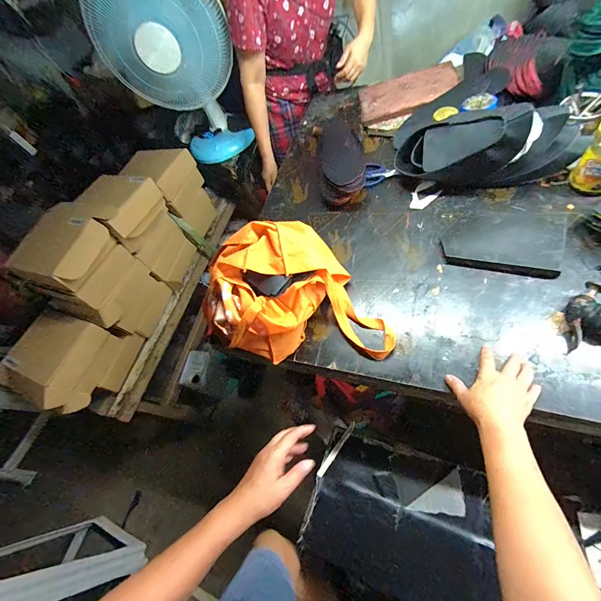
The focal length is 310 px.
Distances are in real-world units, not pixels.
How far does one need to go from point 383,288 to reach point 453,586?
0.579 metres

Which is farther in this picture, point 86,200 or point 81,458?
point 81,458

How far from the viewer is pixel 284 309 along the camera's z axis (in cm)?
62.0

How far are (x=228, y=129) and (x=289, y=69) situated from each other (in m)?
0.345

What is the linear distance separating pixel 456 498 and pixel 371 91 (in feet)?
3.694

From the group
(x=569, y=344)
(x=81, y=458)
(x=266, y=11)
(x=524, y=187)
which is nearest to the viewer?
(x=569, y=344)

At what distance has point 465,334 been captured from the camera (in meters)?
0.571

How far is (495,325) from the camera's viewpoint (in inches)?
22.28

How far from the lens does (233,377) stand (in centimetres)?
147.8

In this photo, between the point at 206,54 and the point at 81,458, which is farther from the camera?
the point at 81,458

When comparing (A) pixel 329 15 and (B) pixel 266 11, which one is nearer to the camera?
(B) pixel 266 11

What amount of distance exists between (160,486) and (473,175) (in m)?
1.693

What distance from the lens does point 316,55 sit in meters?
1.019

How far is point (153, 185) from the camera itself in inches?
38.50

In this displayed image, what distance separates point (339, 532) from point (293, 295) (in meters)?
0.536

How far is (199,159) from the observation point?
3.858ft

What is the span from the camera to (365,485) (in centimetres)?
69.1

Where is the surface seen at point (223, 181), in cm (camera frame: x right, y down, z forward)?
(-33.4, -51.7, 132.7)

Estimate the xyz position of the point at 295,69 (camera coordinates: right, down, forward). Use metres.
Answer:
(-0.017, -0.771, 1.021)

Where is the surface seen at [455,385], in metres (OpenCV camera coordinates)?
(0.259, 0.142, 0.509)

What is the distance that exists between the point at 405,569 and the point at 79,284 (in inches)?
42.08

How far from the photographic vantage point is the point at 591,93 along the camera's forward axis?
0.647 metres

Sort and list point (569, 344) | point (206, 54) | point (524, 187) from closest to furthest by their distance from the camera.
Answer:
point (569, 344)
point (524, 187)
point (206, 54)
